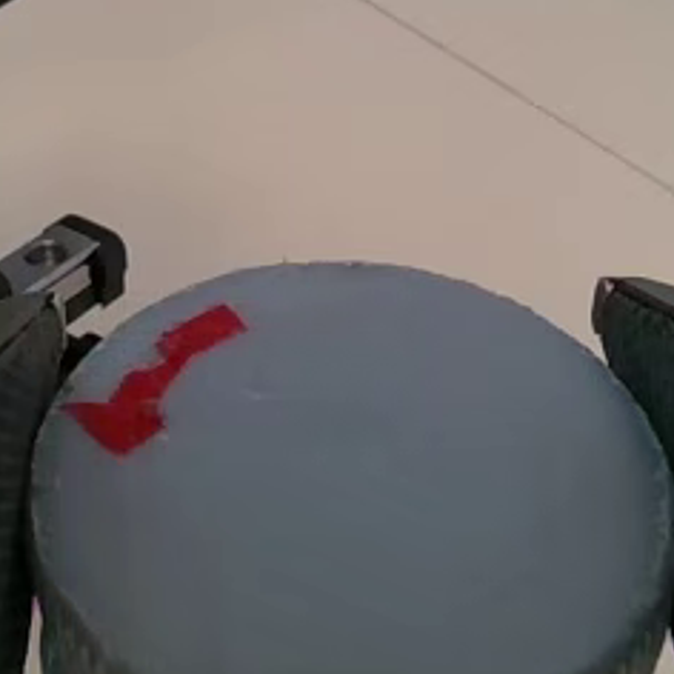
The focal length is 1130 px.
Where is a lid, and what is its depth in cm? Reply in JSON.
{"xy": [346, 498], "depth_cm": 8.1}
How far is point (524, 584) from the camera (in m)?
0.075
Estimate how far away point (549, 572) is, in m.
0.076
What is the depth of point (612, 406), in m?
0.087
